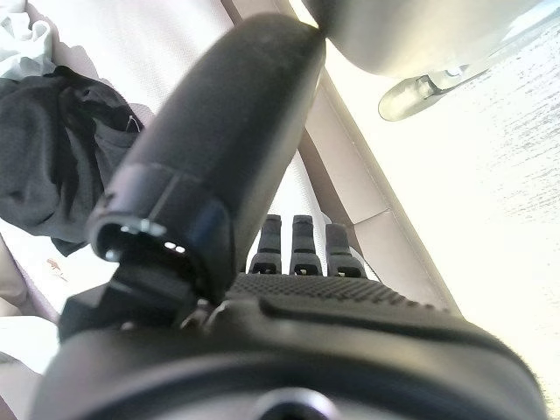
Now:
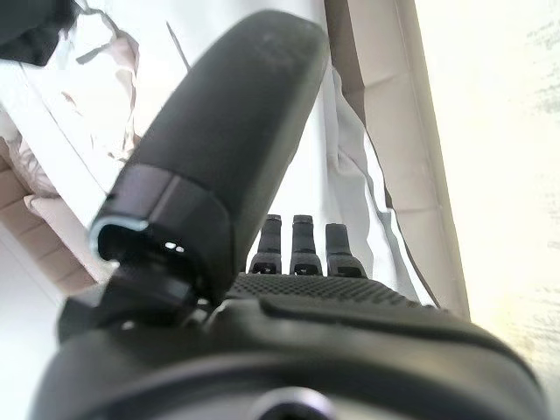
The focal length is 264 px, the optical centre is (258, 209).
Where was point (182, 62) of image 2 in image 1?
hidden
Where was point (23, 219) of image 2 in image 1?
out of view
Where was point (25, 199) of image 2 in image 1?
out of view
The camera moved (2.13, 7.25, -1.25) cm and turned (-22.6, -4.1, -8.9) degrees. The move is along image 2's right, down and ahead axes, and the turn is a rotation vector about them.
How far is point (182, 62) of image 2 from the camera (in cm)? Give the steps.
Match in image 1: hidden, so can't triangulate
Depth ~ 38.8 cm
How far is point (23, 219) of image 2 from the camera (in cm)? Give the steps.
Match in image 1: out of view, so can't triangulate
Depth ~ 137.7 cm
